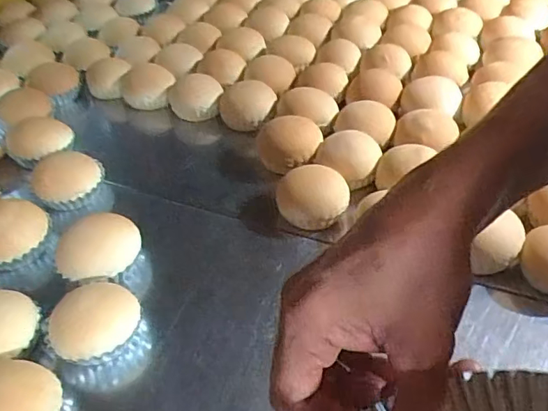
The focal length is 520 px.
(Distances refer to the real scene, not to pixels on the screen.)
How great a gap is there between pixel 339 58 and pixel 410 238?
781 millimetres

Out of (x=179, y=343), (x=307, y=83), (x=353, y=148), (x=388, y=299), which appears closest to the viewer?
(x=388, y=299)

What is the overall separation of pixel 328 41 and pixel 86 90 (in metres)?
0.427

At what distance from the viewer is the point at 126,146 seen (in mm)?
906

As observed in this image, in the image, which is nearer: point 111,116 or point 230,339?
point 230,339

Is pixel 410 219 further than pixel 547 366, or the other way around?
pixel 547 366

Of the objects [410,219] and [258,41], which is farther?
[258,41]

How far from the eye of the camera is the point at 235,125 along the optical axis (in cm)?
81.8

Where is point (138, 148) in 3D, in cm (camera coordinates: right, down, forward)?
(-23.5, -10.0, 90.3)

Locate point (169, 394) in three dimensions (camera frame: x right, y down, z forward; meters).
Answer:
(-0.104, 0.190, 0.521)

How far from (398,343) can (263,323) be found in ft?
1.182

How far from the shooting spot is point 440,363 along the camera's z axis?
22.5 cm

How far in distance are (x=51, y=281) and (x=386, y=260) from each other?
0.539 meters

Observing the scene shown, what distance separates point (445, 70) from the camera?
88.4 cm

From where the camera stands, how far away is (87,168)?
70.2 centimetres

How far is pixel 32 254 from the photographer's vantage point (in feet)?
2.043

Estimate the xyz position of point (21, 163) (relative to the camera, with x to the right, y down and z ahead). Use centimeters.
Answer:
(-35.5, -5.9, 73.1)

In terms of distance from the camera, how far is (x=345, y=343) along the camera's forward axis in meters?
0.234

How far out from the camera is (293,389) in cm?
23.7

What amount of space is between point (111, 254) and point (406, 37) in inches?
26.00

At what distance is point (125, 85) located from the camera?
86.8 centimetres

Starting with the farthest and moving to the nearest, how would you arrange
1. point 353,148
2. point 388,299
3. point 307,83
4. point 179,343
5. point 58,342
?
point 307,83 > point 353,148 > point 179,343 > point 58,342 > point 388,299

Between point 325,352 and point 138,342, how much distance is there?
0.388 metres
